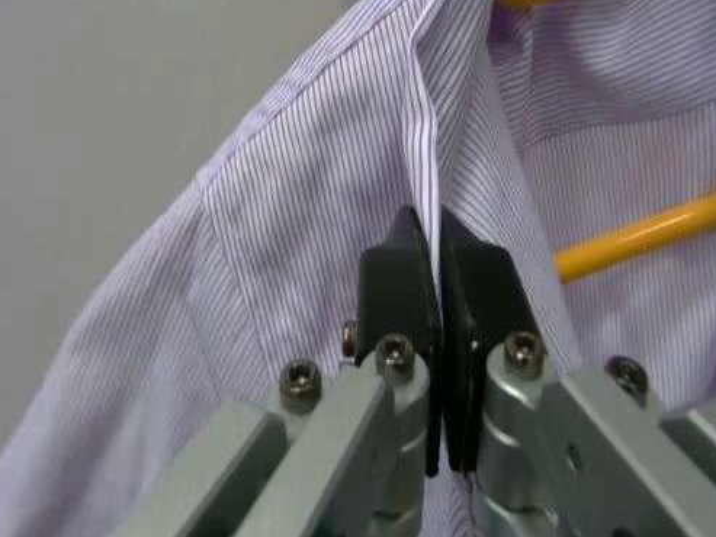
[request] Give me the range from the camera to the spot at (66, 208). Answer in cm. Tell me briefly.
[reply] The distance from the camera to the spot at (66, 208) is 53.2 cm.
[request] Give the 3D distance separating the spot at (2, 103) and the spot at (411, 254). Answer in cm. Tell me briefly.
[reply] The estimated distance from the spot at (411, 254) to the spot at (2, 103) is 54.0 cm.
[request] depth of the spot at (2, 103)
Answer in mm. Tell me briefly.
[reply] From where the picture was taken, the spot at (2, 103) is about 487 mm away.
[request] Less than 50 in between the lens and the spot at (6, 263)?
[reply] yep
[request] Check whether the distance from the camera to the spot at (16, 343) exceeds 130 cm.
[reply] nope
